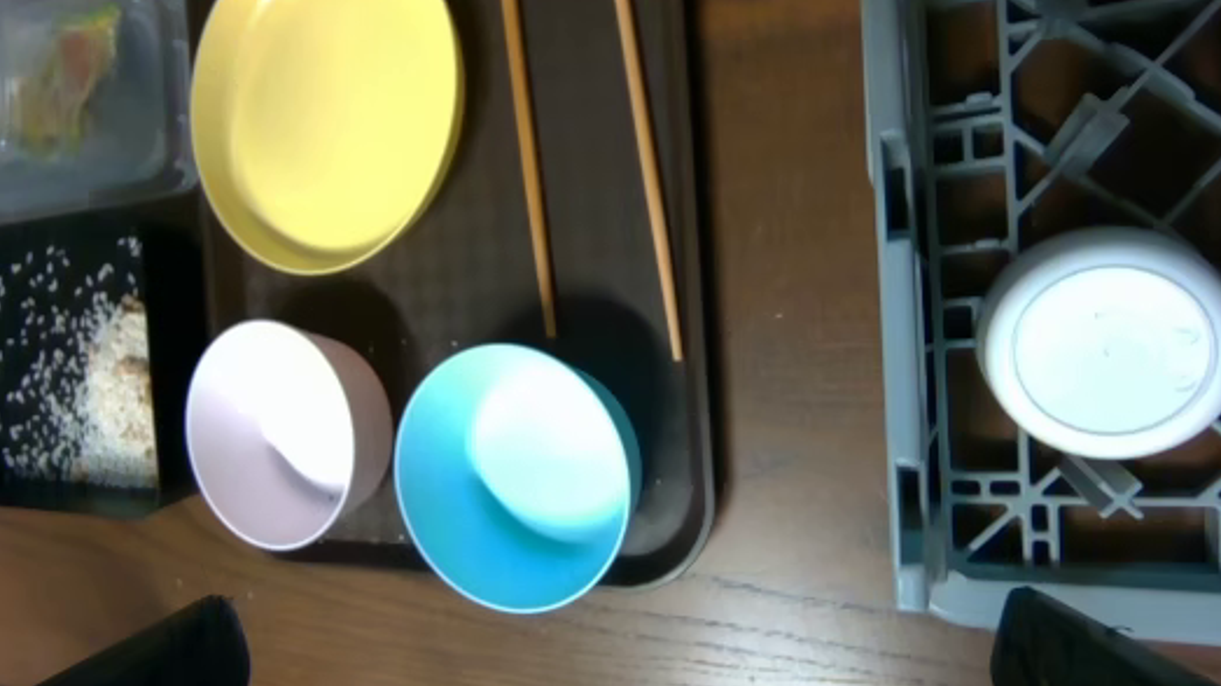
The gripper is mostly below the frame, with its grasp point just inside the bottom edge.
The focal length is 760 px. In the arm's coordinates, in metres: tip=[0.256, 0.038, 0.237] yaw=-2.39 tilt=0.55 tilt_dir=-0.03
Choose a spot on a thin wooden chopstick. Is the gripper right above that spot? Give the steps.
Thin wooden chopstick: pixel (654, 220)
Spot straight below the gripper: (837, 437)
Offset right in the picture ≈ -0.080 m
Offset up in the picture ≈ 0.094 m
Picture right, in the arm's axes = (cos(yaw), sin(yaw)) = (cos(-2.39), sin(-2.39)) = (-0.731, -0.683)
Picture up, in the arm's axes = (-sin(yaw), cos(yaw)) = (0.683, -0.731)
Move = offset right × picture right + offset up × picture up = -0.080 × (-0.731, -0.683) + 0.094 × (0.683, -0.731) = (0.123, -0.014) m
Target = tip + move = (0.256, 0.038) + (0.123, -0.014) = (0.379, 0.024) m
Distance to move = √(0.123² + (-0.014)²) = 0.124 m
Lined up (within 0.02 m)? 0.124 ≥ 0.02, so no
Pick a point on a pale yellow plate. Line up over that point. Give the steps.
Pale yellow plate: pixel (328, 57)
Spot straight below the gripper: (837, 437)
Offset right in the picture ≈ -0.270 m
Offset up in the picture ≈ 0.194 m
Picture right, in the arm's axes = (cos(yaw), sin(yaw)) = (cos(-2.39), sin(-2.39)) = (-0.731, -0.683)
Picture up, in the arm's axes = (-sin(yaw), cos(yaw)) = (0.683, -0.731)
Move = offset right × picture right + offset up × picture up = -0.270 × (-0.731, -0.683) + 0.194 × (0.683, -0.731) = (0.330, 0.043) m
Target = tip + move = (0.256, 0.038) + (0.330, 0.043) = (0.586, 0.081) m
Distance to move = √(0.330² + 0.043²) = 0.333 m
Lined up already (within 0.02 m)? 0.333 ≥ 0.02, so no
